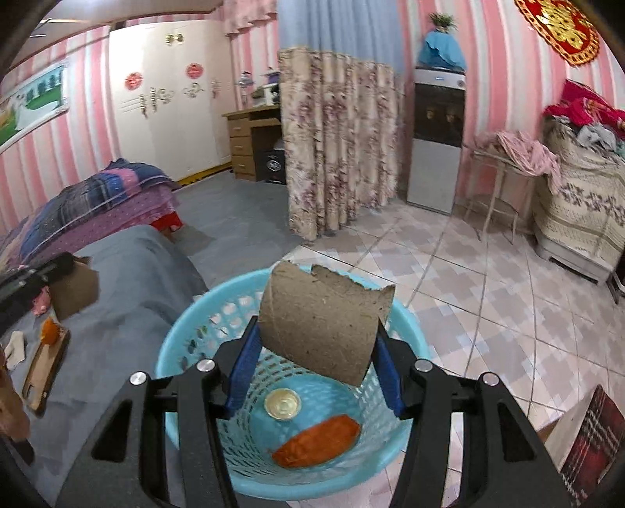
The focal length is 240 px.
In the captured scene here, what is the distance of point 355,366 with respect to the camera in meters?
0.102

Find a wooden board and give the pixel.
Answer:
[45,371]

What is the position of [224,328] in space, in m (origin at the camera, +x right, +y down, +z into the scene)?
(-0.111, 0.089, 0.277)

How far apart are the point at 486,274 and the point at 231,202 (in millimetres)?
1854

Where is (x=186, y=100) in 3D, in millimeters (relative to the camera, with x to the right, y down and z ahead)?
(-1451, -1786, 2032)

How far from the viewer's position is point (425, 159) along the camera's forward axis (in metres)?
1.406

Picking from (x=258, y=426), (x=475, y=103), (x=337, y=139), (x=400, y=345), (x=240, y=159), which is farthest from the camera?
(x=240, y=159)

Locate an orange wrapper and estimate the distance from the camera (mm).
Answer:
(318,442), 288 mm

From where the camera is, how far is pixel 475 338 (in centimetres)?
70.4

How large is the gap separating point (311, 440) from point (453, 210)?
5.852ft

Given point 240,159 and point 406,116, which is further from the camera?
point 240,159

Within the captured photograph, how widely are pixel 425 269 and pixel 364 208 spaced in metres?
0.709

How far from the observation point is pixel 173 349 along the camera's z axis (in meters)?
0.200

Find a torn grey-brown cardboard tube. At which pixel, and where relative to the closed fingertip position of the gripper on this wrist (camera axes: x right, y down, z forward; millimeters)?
(324, 317), offset (4, -8, -19)

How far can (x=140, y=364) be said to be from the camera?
0.184 m

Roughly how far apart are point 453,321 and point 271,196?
158.5 centimetres

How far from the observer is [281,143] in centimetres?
211.5

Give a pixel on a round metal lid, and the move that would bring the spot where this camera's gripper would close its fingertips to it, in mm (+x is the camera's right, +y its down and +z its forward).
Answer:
(282, 405), offset (-53, 212, 219)

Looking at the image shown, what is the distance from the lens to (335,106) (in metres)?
0.929

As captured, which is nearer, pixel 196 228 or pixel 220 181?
pixel 196 228

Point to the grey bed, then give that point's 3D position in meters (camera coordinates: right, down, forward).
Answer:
[129, 297], at (-0.257, 0.057, 0.262)

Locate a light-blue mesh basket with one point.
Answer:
(176, 344)

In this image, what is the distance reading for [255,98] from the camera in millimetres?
2150
